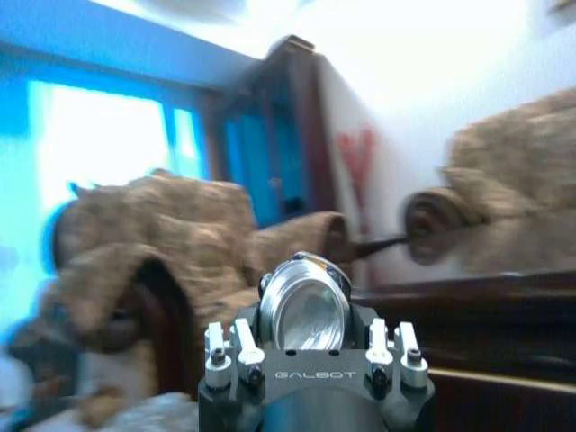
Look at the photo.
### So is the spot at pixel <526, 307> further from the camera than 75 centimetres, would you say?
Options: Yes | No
No

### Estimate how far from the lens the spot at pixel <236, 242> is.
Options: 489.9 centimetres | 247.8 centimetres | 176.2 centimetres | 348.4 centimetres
176.2 centimetres

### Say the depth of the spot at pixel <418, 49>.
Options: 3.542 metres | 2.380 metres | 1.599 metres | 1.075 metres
2.380 metres

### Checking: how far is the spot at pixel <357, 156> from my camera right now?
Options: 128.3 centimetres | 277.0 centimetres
277.0 centimetres

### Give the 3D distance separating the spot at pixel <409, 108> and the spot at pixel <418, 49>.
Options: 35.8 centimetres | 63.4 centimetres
35.8 centimetres

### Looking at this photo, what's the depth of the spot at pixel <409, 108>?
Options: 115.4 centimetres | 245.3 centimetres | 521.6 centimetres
245.3 centimetres

